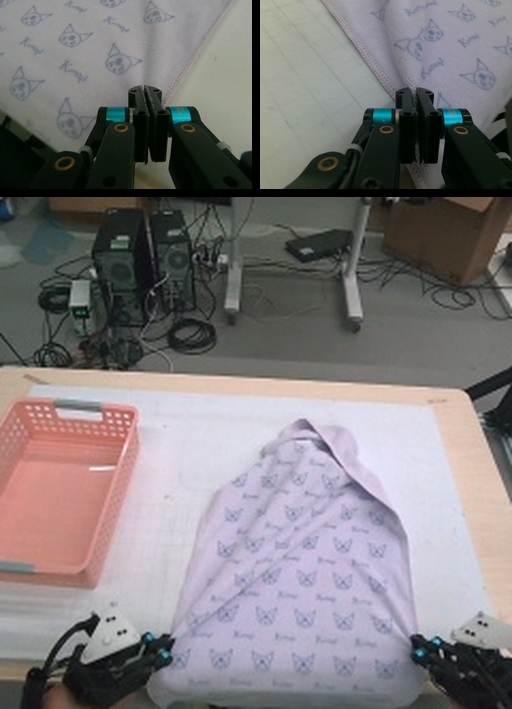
- depth of the cloth at (450,43) (cm): 16.0
- point (350,35) z distance from camera (cm): 14.5
- point (349,136) depth from viewpoint (cm): 10.4
- point (440,83) camera range (cm): 12.6
- point (328,61) depth (from camera) (cm): 13.1
- depth reading for point (278,93) (cm): 11.4
